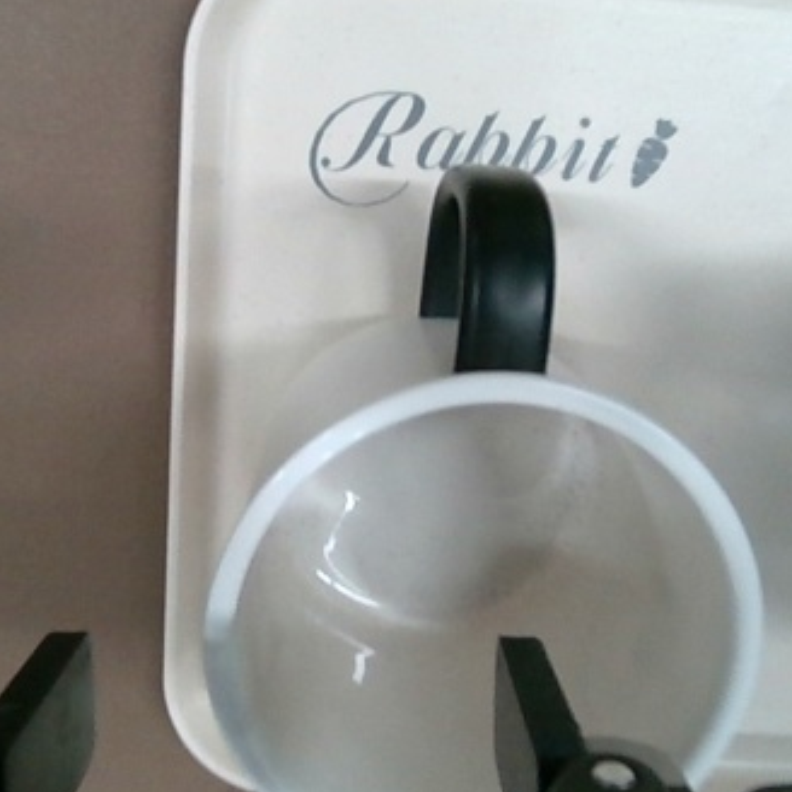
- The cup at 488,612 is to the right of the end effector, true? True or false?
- true
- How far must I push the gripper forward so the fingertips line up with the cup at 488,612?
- 8.2 cm
